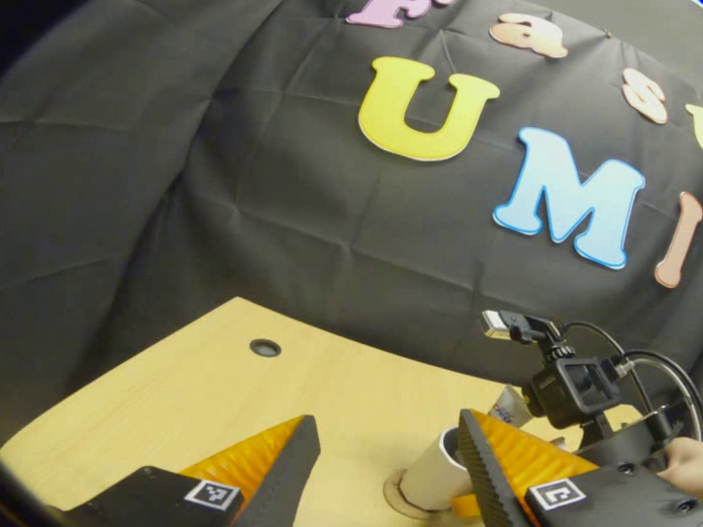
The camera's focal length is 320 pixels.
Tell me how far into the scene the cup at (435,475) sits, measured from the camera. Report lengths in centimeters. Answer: 25.8 cm from the camera.
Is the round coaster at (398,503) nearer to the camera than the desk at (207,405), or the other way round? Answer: The round coaster, I think.
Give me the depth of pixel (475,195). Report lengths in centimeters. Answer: Its depth is about 77.5 cm.
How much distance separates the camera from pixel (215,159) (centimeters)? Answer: It's about 87.8 cm away.
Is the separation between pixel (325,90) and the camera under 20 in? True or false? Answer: False
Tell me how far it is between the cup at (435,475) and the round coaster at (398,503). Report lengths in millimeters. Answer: That's roughly 94 mm.
